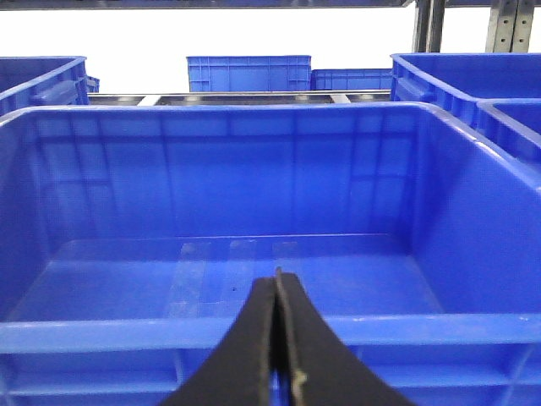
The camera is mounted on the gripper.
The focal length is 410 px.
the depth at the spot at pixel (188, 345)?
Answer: Around 16.9 centimeters.
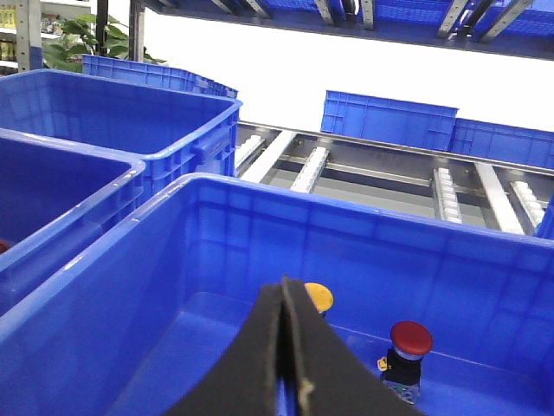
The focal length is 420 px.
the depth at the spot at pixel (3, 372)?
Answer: Around 24.4 centimeters.
